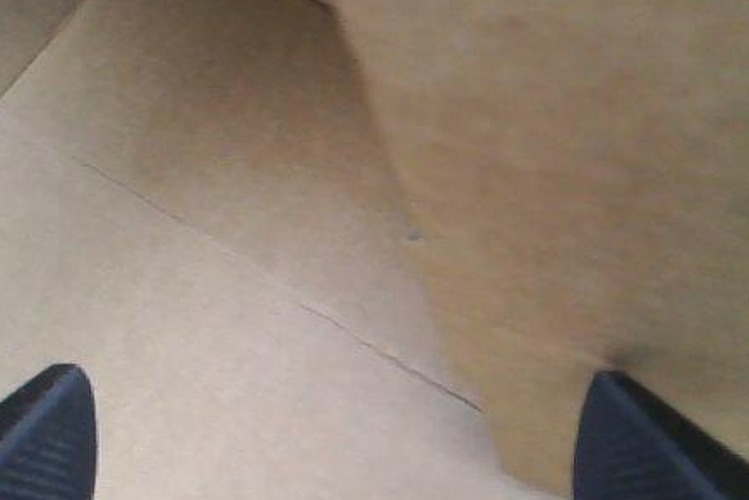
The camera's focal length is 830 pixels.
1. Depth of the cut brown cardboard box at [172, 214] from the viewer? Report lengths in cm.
It's roughly 28.8cm from the lens.
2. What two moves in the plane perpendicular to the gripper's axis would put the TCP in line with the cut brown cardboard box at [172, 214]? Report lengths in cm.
Move 5.5cm to the left and 3.1cm down.
